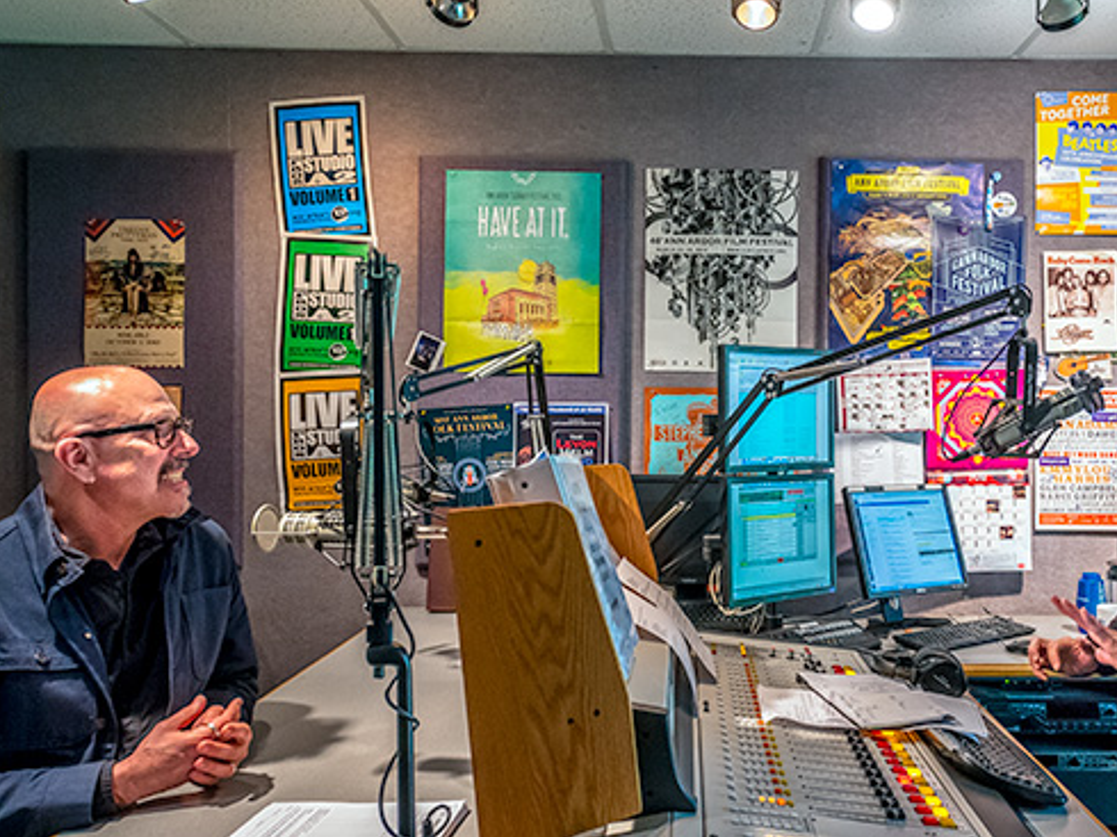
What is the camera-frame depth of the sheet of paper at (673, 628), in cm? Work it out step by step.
Edges: (616, 567), (716, 681)
Physical size parallel to the image plane: about 21.9 cm
Apparent size = sqrt((716 - 616)^2 + (681 - 567)^2) = 152 px
Focal length: about 930 px
Distance = focal length * physical size / apparent size = 930 * 21.9 / 152 = 134.0 cm
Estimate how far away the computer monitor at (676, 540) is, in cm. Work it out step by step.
Edges: (678, 477), (679, 598)
Physical size parallel to the image plane: about 33.2 cm
Apparent size = sqrt((679 - 678)^2 + (598 - 477)^2) = 121 px
Distance = focal length * physical size / apparent size = 930 * 33.2 / 121 = 255.2 cm
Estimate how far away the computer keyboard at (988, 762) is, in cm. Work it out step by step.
Edges: (926, 731), (1064, 805)
Physical size parallel to the image plane: about 21.8 cm
Apparent size = sqrt((1064 - 926)^2 + (805 - 731)^2) = 157 px
Distance = focal length * physical size / apparent size = 930 * 21.8 / 157 = 129.1 cm
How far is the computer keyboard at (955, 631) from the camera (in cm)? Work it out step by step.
Edges: (900, 646), (1019, 622)
Physical size parallel to the image plane: about 32.9 cm
Apparent size = sqrt((1019 - 900)^2 + (646 - 622)^2) = 121 px
Distance = focal length * physical size / apparent size = 930 * 32.9 / 121 = 252.9 cm
